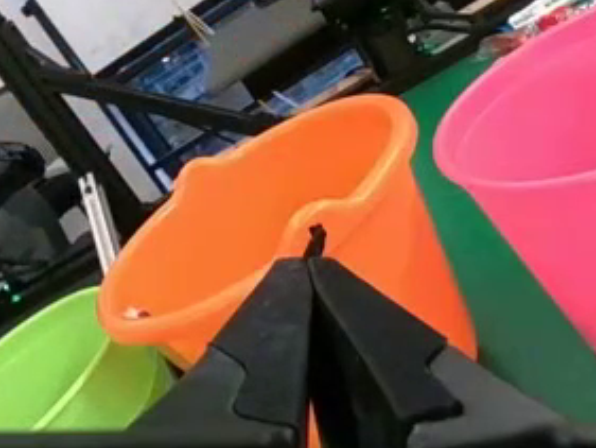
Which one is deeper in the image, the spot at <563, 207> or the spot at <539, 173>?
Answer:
the spot at <539, 173>
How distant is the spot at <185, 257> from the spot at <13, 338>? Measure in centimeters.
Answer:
12.7 centimeters
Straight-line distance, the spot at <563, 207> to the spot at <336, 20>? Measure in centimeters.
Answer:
52.7 centimeters
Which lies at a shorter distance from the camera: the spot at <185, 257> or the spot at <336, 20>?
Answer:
the spot at <185, 257>
